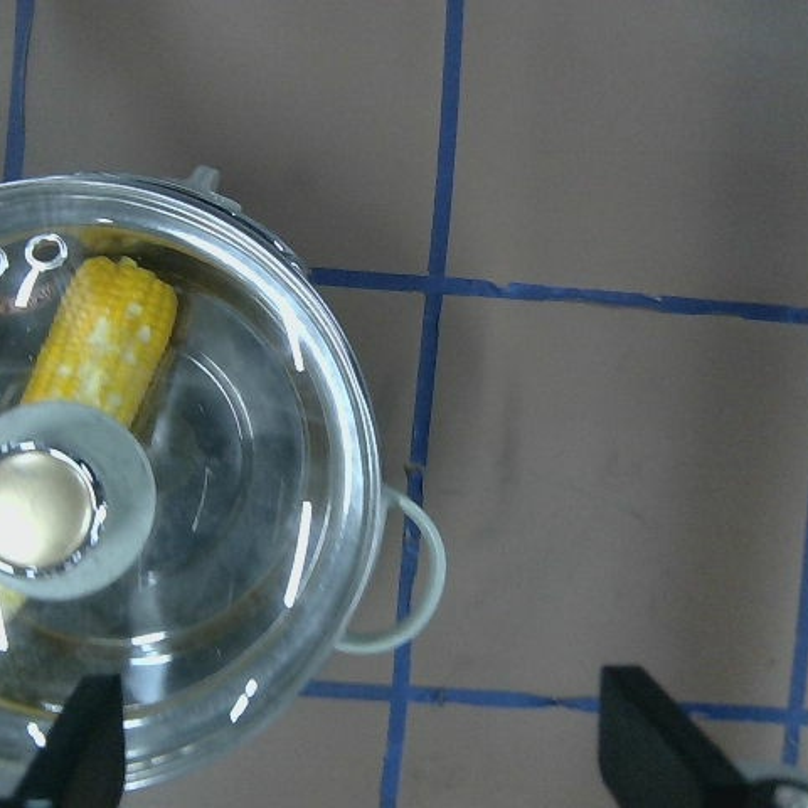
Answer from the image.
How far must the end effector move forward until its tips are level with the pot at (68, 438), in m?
0.100 m.
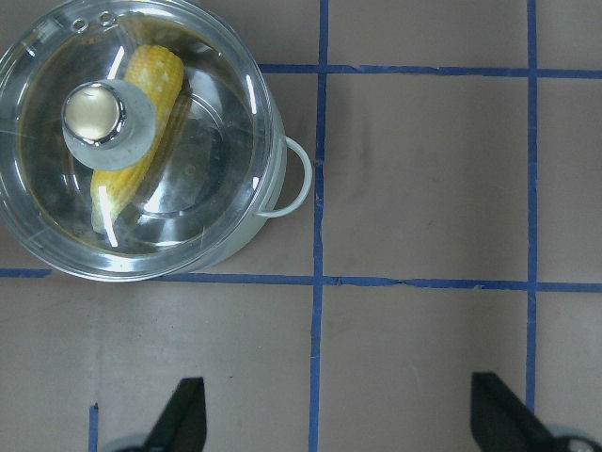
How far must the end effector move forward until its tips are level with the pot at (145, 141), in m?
0.173 m.
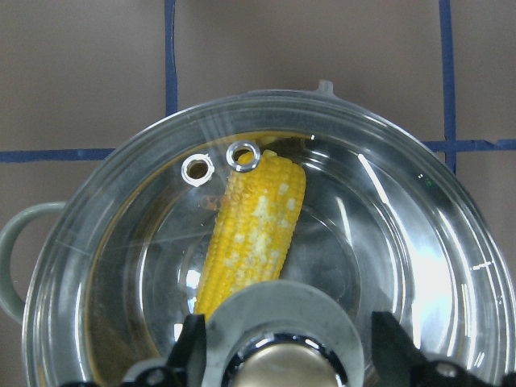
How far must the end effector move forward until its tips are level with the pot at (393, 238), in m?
0.087 m.
